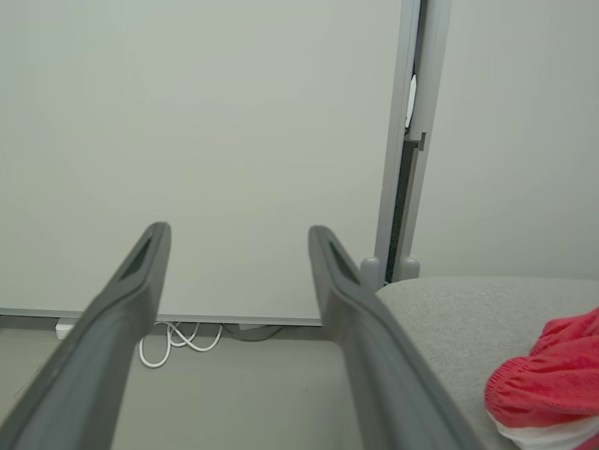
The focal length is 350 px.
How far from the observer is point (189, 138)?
65.1 cm

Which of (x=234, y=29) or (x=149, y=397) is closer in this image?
(x=234, y=29)

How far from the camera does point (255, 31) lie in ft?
1.934

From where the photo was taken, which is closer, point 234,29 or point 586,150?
point 234,29

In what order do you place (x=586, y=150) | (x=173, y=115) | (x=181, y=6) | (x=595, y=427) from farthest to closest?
(x=586, y=150) > (x=173, y=115) > (x=181, y=6) > (x=595, y=427)

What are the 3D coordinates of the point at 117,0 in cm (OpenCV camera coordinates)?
(-31.1, -38.9, 55.0)

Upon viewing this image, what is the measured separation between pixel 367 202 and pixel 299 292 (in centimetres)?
24.9

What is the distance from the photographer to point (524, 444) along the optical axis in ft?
0.840

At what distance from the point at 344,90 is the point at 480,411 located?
0.517m

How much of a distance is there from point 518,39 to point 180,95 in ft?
1.913

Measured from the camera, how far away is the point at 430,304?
44.4 centimetres

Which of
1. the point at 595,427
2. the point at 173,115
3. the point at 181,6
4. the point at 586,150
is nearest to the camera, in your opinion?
the point at 595,427

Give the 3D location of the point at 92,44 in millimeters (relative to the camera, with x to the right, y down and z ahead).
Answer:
(-373, -327, 573)

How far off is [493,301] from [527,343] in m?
0.079

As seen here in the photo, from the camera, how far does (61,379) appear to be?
0.055 m

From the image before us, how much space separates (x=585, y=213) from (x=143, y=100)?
0.881 m

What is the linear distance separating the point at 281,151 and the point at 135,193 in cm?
31.2

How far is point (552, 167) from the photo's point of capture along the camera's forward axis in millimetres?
716

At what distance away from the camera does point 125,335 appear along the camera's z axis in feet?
0.233

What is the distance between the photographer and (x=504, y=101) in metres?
0.663

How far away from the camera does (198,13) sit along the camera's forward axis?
22.46 inches

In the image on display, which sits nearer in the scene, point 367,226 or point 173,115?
point 173,115

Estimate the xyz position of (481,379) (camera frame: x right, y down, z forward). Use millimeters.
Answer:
(156, 134, 331)
